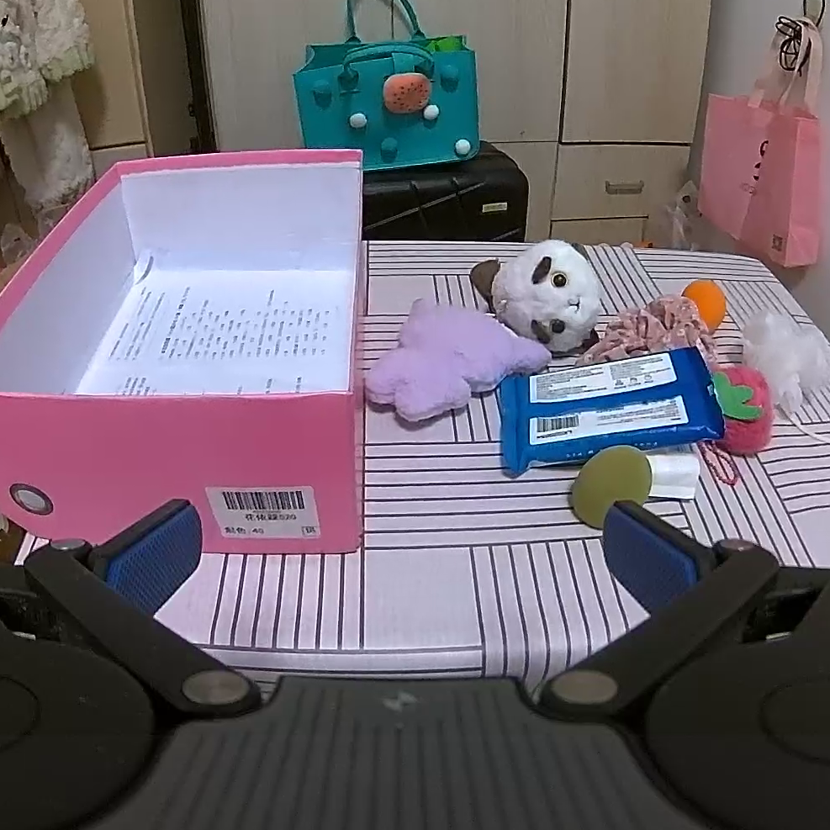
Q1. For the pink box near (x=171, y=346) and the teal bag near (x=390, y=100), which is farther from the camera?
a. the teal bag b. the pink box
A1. a

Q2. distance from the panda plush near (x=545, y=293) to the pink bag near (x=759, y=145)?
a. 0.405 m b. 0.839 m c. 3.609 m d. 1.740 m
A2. b

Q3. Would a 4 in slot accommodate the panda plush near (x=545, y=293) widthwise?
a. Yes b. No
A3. a

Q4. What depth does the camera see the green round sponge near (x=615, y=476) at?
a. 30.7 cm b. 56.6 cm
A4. a

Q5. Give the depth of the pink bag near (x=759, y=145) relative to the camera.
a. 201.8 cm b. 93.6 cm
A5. b

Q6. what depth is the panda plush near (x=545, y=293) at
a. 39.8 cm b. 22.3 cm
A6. a

